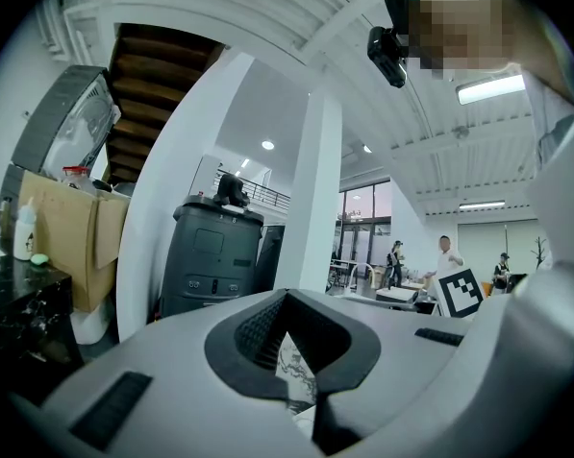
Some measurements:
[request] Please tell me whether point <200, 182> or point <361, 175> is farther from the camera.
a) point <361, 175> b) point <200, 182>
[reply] a
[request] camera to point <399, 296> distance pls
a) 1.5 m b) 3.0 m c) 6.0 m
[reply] a
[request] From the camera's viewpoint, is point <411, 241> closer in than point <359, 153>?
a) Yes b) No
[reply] a
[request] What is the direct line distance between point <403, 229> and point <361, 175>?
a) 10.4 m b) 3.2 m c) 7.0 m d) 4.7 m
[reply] b
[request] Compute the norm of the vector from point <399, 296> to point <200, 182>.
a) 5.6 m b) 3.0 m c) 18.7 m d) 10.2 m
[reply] b
